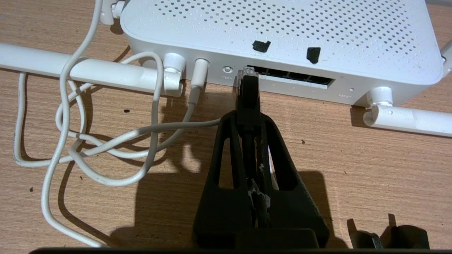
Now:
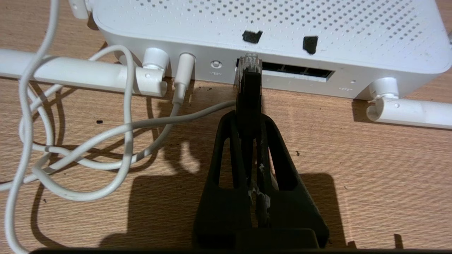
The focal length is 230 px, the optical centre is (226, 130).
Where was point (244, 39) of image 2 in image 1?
[254, 48]
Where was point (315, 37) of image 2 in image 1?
[318, 48]
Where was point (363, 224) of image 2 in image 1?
[354, 218]
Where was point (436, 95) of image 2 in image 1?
[431, 104]
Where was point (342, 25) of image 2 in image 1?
[343, 38]
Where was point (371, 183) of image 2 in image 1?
[364, 182]
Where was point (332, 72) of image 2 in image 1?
[333, 80]
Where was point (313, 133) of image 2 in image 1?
[313, 134]
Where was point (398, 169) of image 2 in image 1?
[390, 171]
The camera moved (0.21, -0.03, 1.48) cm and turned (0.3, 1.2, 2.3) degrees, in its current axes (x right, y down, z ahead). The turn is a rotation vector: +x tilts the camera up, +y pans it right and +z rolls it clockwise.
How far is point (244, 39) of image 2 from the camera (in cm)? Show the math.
Same point in image 1: (254, 48)
Lens distortion: small
Corrected for the turn = (254, 48) rotated by (-0.3, -1.2, -2.3) degrees = (246, 49)
Parallax in y = 49 − 39 = 10 px
Pixels from centre = 49 − 130 = -81 px
Depth = (focal length × move down − pixels from centre × move ahead) ÷ parallax = (230 × (-0.03) − (-81) × 1.48) ÷ 10 = (-6.9 − (-119.88)) ÷ 10 = 112.98 ÷ 10 = 11.3 cm
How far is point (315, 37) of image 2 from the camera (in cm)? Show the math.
Same point in image 1: (318, 48)
Lens distortion: small
Corrected for the turn = (318, 48) rotated by (-0.3, -1.2, -2.3) degrees = (309, 47)
Parallax in y = 47 − 37 = 10 px
Pixels from centre = 47 − 130 = -83 px
Depth = (focal length × move down − pixels from centre × move ahead) ÷ parallax = (230 × (-0.03) − (-83) × 1.48) ÷ 10 = (-6.9 − (-122.84)) ÷ 10 = 115.94 ÷ 10 = 11.6 cm
